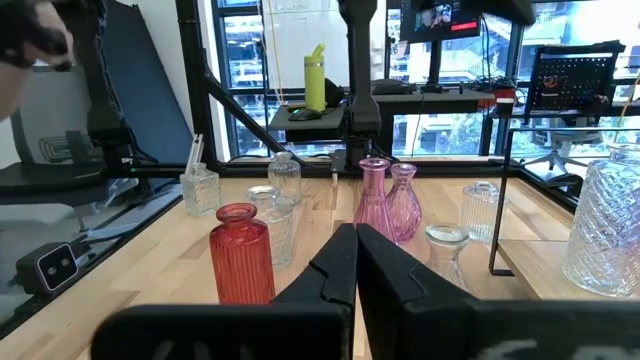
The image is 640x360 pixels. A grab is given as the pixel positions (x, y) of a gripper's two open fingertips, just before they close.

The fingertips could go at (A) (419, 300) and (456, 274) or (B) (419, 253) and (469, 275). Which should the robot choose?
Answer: B

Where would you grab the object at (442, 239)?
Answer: [[411, 257], [480, 269]]

